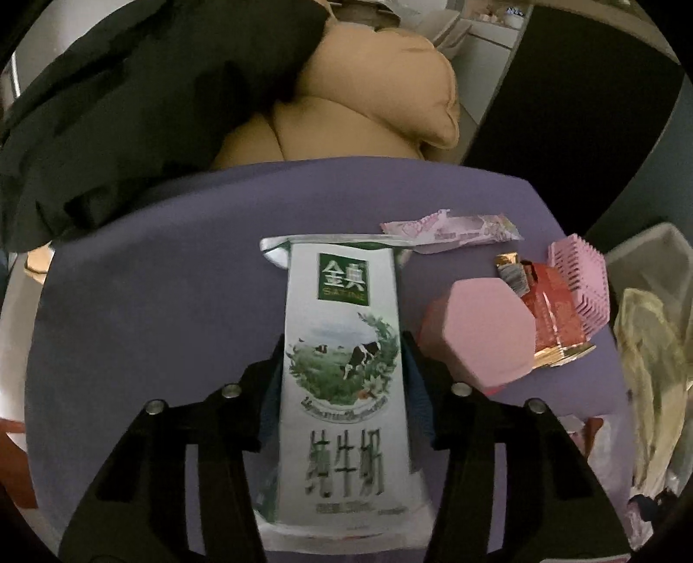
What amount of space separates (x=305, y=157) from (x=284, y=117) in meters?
0.121

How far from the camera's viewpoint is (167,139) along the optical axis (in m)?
0.165

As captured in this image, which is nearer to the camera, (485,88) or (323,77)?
(323,77)

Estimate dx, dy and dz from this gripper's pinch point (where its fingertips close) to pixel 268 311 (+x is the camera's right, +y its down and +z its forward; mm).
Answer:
(-42, -15, 15)

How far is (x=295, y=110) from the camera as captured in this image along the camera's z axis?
34.8 centimetres

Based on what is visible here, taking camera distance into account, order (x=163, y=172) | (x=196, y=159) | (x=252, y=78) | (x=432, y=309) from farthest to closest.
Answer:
(x=252, y=78), (x=196, y=159), (x=163, y=172), (x=432, y=309)

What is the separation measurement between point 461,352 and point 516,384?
0.069 meters

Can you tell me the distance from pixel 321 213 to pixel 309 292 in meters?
0.088

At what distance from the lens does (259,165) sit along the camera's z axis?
0.211 m

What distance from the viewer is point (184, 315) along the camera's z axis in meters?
0.137

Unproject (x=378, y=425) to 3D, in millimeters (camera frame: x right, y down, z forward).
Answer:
(13, 54, 86)

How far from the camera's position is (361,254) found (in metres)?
0.129

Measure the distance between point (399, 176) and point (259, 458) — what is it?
227 millimetres

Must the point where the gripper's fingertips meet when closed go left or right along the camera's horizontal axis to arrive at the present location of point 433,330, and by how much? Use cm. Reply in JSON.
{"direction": "right", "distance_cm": 4.5}

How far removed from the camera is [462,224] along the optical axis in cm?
17.5

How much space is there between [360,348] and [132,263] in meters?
0.172

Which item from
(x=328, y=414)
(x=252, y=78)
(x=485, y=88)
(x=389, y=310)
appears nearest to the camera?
(x=328, y=414)

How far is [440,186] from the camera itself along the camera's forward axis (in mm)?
217

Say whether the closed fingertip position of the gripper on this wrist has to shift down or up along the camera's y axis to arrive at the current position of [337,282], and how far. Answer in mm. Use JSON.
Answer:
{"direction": "up", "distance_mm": 32}

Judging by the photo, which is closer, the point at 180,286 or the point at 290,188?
the point at 180,286

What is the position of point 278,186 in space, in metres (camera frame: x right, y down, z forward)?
(-0.051, -0.070, 0.194)

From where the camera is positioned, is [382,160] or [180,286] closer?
[180,286]

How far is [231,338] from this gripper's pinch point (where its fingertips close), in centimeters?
6.1

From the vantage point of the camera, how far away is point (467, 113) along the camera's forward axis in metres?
1.859

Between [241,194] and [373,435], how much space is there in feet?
0.596

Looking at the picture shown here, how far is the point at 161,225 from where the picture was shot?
167mm

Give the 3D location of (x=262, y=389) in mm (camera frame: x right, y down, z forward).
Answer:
(-26, 36, 76)
